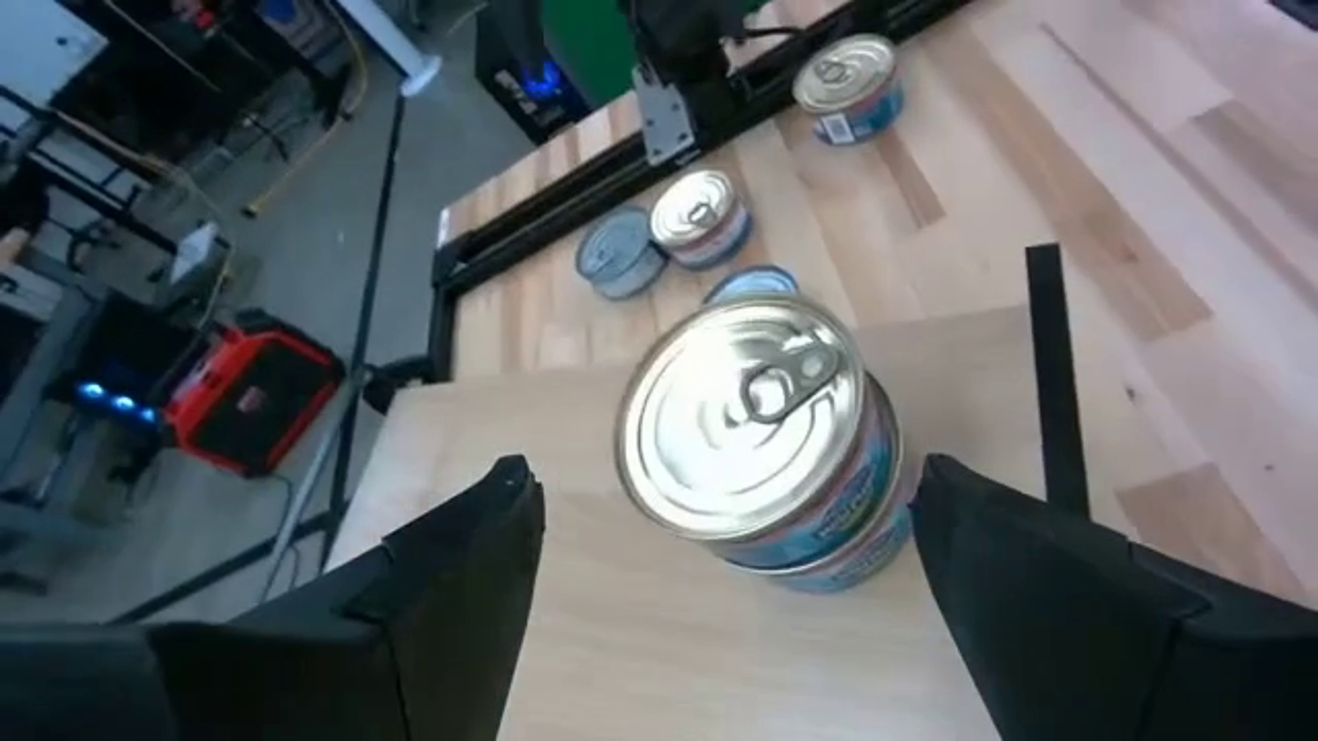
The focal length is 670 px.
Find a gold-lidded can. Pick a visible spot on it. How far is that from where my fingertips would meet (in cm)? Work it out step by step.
Where the fingertips would meet: at (727, 492), depth ≈ 11.0 cm
Gold-lidded can: at (752, 449), depth ≈ 20.2 cm
Ahead = object depth − fingertip depth = 20.2 − 11.0 = 9.2 cm
Right of the fingertips ≈ 1.6 cm
Down from the fingertips ≈ 0.3 cm
Straight-line distance = √(ahead² + right² + down²) = √(9.2² + 1.6² + 0.3²) = 9.3 cm
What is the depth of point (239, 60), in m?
4.55
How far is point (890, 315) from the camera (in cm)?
46.8
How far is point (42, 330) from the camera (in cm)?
323.0
